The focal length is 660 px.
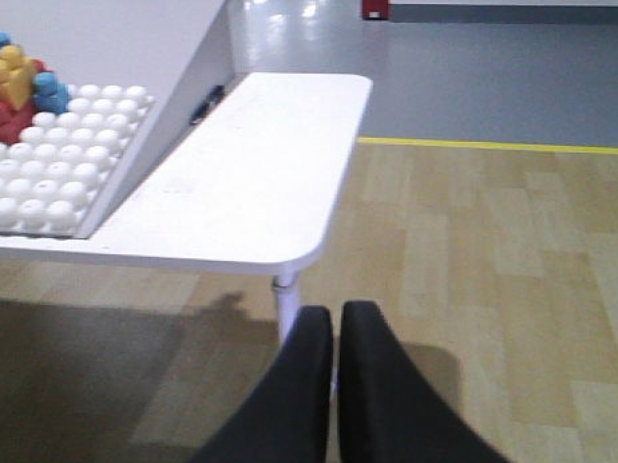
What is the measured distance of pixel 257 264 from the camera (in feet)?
2.146

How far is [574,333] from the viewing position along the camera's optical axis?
4.951 feet

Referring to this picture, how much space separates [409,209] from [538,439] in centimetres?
89.4

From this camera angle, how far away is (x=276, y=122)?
3.051ft

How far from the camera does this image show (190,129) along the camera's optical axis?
0.933 metres

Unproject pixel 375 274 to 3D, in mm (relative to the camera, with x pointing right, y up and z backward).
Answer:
(174, -115, -1741)

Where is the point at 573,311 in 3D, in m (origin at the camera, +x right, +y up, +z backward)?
(0.632, -0.190, -1.580)

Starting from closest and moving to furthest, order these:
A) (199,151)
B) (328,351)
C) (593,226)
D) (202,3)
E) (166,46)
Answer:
(328,351), (199,151), (166,46), (202,3), (593,226)

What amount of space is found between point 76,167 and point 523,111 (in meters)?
2.299

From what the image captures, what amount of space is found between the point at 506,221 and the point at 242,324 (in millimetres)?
855

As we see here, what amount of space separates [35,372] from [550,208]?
146.5 cm

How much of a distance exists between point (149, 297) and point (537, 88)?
2.061 m

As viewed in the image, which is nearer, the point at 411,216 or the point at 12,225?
the point at 12,225

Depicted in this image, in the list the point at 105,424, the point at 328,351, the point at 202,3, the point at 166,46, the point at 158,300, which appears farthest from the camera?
the point at 158,300

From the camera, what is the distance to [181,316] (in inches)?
63.44

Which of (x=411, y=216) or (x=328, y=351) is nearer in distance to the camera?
(x=328, y=351)

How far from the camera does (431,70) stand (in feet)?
10.518

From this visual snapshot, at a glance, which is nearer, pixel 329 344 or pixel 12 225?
pixel 329 344

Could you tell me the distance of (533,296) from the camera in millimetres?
1634

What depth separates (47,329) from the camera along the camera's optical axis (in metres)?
1.594

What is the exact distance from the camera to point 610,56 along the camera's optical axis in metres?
3.277

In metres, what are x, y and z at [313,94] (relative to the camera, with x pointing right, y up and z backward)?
(0.007, 0.211, -1.005)

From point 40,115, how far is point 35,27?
0.269m
